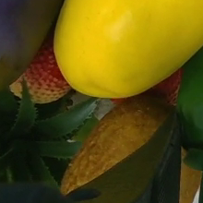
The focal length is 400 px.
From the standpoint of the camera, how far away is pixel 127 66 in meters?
0.143

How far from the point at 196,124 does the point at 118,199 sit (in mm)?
71

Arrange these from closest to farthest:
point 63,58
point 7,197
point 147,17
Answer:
point 7,197 < point 147,17 < point 63,58

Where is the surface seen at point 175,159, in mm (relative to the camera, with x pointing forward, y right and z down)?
(100, 18, 15)

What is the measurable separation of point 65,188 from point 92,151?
1.9 cm

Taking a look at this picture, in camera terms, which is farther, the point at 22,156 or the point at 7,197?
the point at 22,156

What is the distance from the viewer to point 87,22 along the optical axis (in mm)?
143

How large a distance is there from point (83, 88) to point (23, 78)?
0.098 ft

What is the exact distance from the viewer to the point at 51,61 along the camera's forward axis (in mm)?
179

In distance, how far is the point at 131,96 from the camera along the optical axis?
171mm

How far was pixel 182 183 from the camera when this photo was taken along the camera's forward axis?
0.155 meters

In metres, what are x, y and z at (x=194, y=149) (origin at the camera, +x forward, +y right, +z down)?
(0.139, 0.032, 0.017)

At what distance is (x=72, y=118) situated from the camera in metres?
0.201

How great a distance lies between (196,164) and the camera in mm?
139

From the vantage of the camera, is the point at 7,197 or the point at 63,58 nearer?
the point at 7,197

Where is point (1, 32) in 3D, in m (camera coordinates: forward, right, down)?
(0.139, -0.030, -0.022)

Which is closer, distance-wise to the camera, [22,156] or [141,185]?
[141,185]

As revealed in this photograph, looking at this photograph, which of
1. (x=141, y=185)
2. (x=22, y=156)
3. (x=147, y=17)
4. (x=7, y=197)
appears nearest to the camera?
(x=7, y=197)

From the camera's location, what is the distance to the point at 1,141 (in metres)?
0.205

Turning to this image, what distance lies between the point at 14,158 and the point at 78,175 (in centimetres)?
5.0

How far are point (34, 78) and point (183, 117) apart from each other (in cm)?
7.0

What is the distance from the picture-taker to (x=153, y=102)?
16.6 centimetres

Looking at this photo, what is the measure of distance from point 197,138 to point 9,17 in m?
0.073
